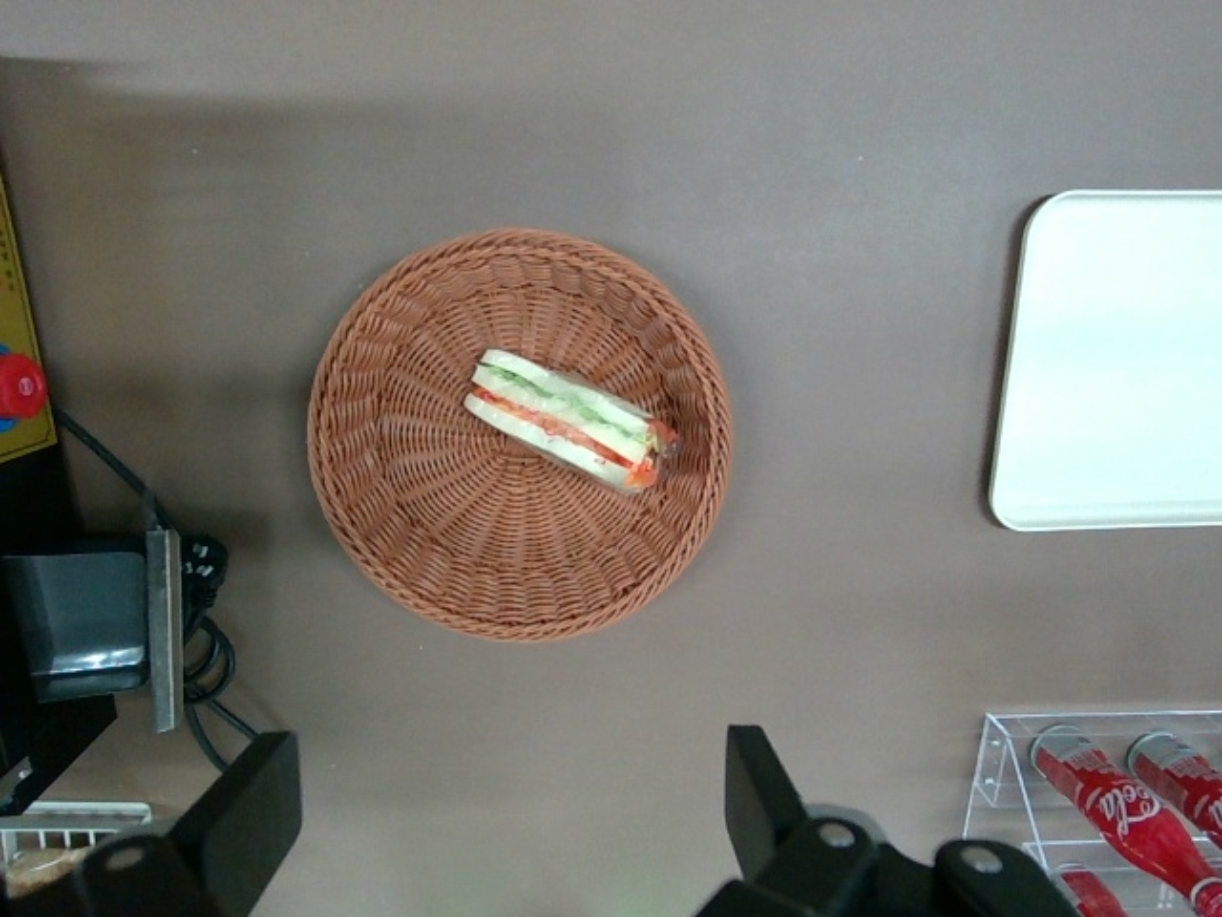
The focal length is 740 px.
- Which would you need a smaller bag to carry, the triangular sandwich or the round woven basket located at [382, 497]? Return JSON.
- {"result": "the triangular sandwich"}
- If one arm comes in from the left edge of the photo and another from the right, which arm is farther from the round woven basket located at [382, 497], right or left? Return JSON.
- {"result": "right"}
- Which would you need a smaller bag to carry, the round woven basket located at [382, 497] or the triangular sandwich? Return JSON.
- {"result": "the triangular sandwich"}
